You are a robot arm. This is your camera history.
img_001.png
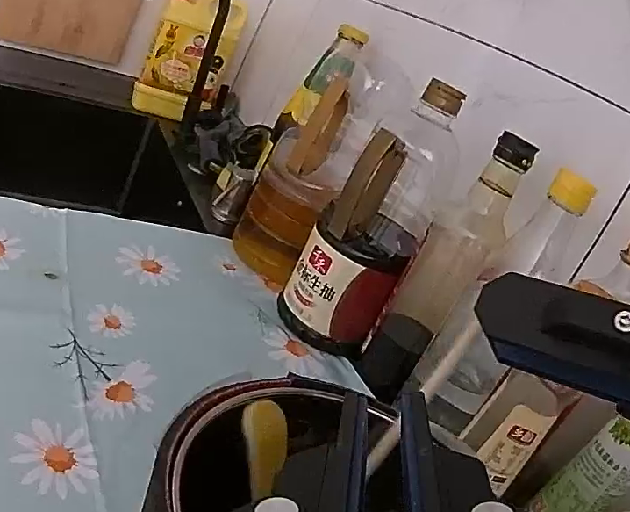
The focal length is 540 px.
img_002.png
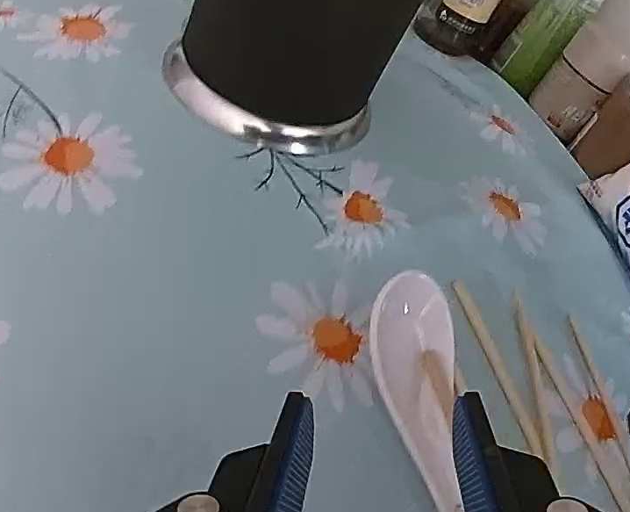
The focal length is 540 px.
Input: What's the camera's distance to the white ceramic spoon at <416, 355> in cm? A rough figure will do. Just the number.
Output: 19
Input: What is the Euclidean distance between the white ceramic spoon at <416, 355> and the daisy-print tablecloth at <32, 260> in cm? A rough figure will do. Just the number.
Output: 14
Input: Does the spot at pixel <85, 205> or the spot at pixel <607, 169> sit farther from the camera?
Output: spot at pixel <607, 169>
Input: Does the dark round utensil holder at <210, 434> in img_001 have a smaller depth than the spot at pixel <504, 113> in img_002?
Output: Yep
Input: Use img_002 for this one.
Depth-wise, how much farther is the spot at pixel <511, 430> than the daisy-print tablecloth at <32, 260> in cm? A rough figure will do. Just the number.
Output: 3
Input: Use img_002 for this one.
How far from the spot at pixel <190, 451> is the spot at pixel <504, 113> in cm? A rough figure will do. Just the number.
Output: 35
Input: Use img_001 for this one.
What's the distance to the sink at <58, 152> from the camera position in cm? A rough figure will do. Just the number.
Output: 85
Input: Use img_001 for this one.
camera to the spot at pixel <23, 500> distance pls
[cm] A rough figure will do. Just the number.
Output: 24
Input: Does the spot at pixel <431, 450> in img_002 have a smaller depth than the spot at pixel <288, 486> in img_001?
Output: Nope
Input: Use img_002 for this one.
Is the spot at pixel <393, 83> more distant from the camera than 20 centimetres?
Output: Yep
